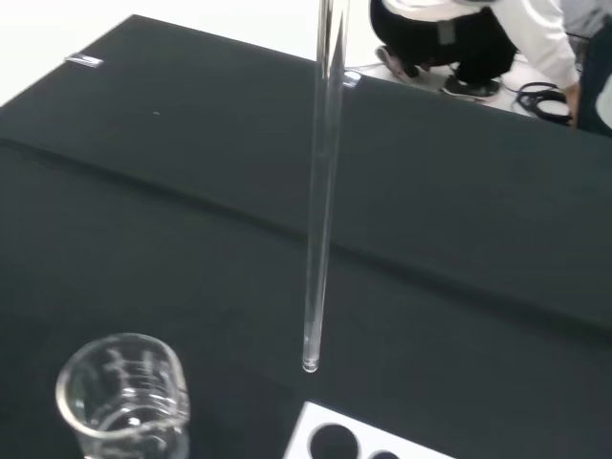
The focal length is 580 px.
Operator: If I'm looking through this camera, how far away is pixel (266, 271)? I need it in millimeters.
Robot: 544mm.
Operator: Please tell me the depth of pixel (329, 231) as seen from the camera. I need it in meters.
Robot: 0.576m.
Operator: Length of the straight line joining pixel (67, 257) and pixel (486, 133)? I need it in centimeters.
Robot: 52.2cm.
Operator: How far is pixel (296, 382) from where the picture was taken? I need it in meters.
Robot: 0.463m.
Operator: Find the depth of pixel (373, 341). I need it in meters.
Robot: 0.500m.
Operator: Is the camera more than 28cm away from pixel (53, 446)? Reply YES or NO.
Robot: YES.
